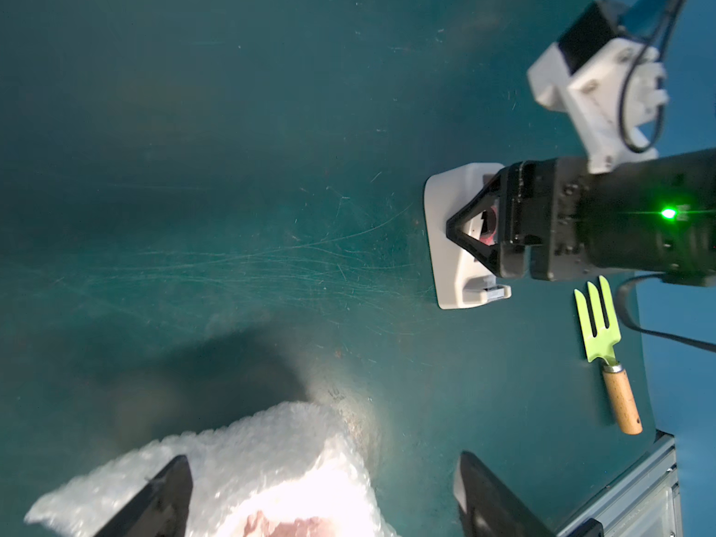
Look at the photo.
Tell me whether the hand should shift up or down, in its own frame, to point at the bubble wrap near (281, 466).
down
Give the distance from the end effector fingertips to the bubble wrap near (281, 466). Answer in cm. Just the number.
8.7
